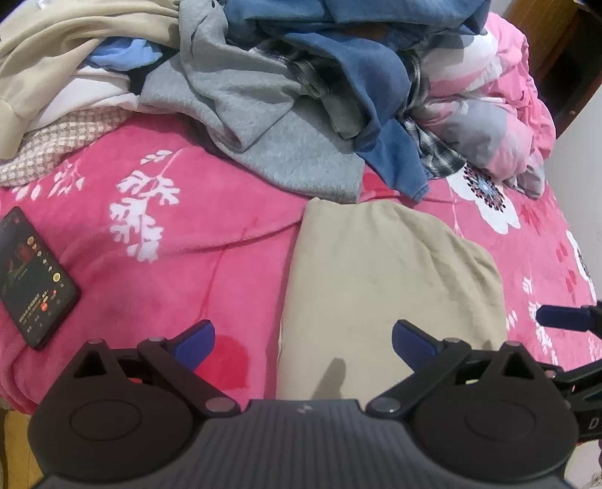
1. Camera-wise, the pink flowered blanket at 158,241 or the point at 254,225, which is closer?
The closer one is the pink flowered blanket at 158,241.
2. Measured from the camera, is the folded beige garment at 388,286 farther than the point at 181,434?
Yes.
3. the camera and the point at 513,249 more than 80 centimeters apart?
No.
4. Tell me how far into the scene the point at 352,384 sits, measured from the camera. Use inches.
Looks like 8.0 inches.
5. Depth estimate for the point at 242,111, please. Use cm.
Around 29.2 centimeters.
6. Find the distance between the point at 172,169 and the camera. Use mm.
Depth: 283 millimeters.
